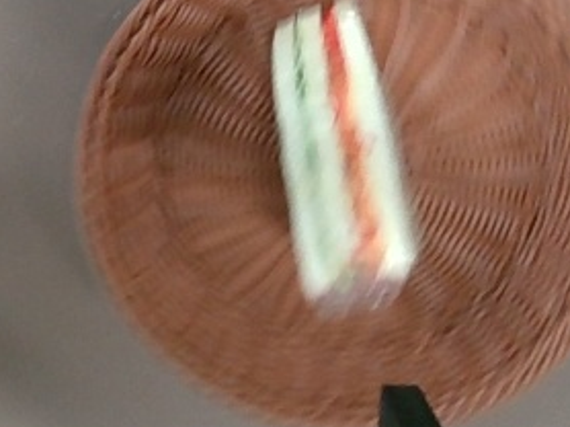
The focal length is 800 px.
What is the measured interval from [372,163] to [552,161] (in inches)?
5.31

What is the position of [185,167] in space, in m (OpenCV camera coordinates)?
(-0.060, -0.028, 0.471)

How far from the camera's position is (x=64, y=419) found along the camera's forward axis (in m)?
0.551

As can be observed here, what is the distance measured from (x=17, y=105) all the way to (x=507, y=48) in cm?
28.8

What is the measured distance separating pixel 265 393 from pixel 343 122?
184mm

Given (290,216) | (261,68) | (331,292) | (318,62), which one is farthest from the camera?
(290,216)

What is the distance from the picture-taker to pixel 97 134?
42.4cm

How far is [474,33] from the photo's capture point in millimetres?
434

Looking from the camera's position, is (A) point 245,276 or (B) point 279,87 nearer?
(B) point 279,87

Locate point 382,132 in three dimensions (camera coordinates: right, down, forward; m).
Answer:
(0.045, -0.038, 0.375)

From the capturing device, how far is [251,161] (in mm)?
469

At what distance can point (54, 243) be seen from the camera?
50.5 cm

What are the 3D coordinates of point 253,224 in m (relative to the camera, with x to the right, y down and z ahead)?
(-0.020, 0.006, 0.482)

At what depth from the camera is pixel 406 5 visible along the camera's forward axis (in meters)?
0.431

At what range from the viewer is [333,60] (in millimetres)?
390

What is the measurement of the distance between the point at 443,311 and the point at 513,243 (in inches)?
2.24

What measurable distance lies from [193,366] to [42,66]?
0.200 m

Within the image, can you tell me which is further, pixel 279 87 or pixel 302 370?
pixel 302 370

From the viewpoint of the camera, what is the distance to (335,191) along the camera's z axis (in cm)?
36.8

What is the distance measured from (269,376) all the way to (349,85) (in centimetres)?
19.2

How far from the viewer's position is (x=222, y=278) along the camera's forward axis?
0.490m

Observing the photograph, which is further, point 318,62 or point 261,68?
point 261,68

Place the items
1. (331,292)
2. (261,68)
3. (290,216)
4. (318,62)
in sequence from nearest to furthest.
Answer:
(331,292), (318,62), (261,68), (290,216)
